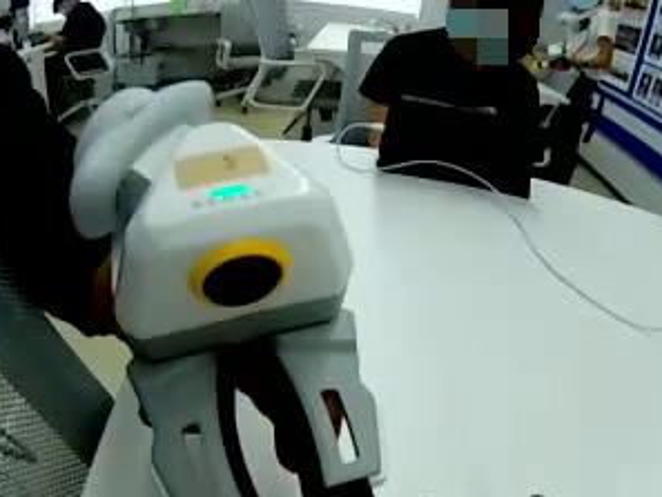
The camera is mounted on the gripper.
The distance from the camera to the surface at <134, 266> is 0.12 m.
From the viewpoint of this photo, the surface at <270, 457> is 0.25 m away.
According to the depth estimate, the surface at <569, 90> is 2.08 m from the camera.
